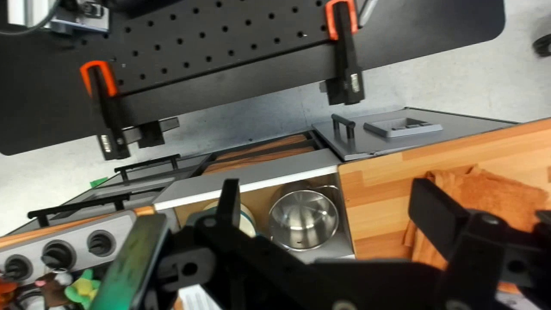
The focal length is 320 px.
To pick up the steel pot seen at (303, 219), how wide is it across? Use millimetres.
132
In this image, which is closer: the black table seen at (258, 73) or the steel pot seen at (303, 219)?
black table
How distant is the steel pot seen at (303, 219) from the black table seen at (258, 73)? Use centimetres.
34.2
